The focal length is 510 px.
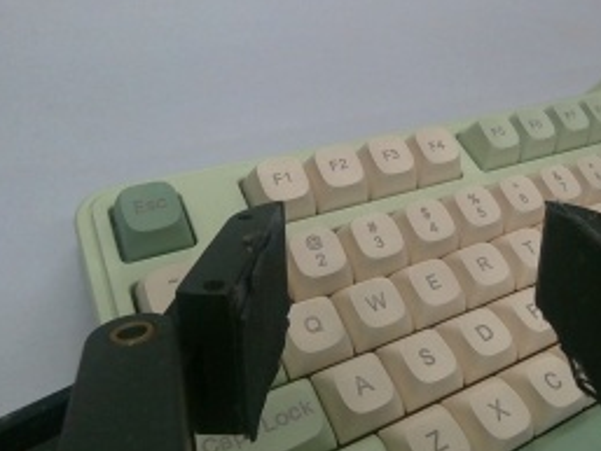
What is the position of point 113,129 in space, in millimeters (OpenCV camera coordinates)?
(-75, -39, 218)

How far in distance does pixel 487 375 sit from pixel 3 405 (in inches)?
5.03

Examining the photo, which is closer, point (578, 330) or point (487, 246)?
point (578, 330)

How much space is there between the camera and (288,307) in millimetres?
123

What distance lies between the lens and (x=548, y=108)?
0.19 metres

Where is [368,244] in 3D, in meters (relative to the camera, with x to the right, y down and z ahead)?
(0.020, 0.005, 0.143)

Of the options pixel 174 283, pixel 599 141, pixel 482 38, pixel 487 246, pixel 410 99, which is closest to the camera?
pixel 174 283

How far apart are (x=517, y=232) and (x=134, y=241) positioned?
0.11m

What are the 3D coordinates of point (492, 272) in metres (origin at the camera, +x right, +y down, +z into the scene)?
(0.057, 0.014, 0.145)

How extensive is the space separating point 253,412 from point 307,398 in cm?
4.3

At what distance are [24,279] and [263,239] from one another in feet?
0.38

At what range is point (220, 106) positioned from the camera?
23.6 centimetres

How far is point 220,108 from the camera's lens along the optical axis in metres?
0.23

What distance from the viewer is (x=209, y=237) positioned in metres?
0.15

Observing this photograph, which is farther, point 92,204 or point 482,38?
point 482,38

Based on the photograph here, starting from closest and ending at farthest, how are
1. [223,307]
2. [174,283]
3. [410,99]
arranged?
1. [223,307]
2. [174,283]
3. [410,99]

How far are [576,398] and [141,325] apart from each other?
0.11 meters

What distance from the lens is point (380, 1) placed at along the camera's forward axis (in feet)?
1.07

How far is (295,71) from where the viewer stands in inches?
10.30

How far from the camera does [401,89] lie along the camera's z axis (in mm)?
262

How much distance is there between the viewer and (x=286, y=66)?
0.26m

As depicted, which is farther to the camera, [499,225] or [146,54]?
[146,54]

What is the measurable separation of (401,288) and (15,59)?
0.678 feet
